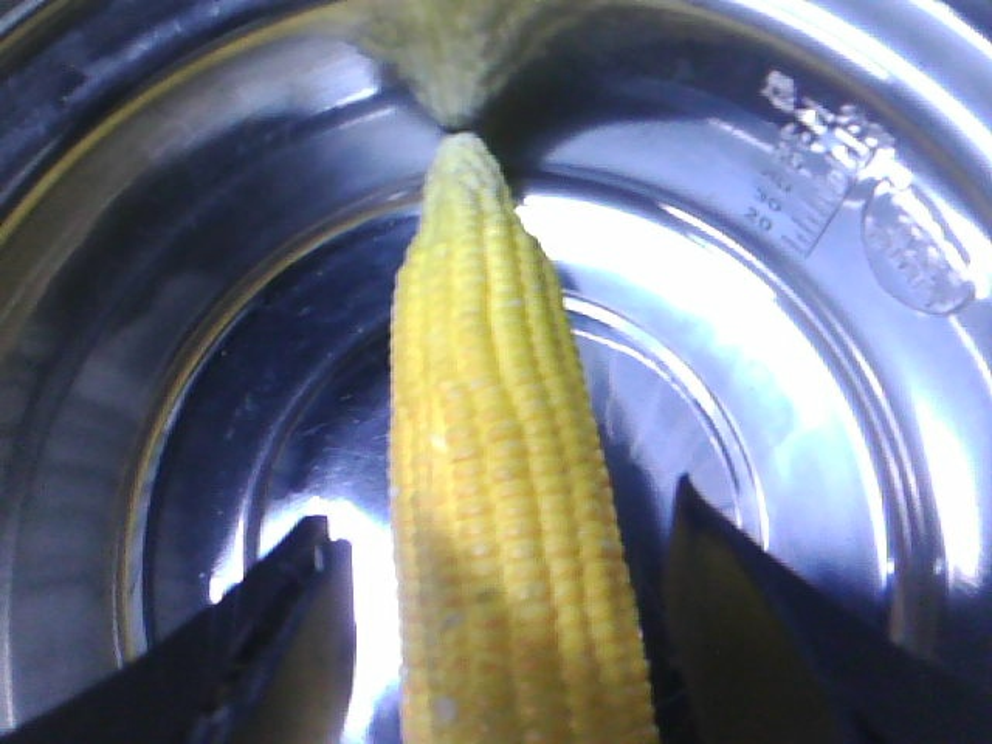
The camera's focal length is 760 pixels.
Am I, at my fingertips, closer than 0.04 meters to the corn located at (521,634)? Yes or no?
Yes.
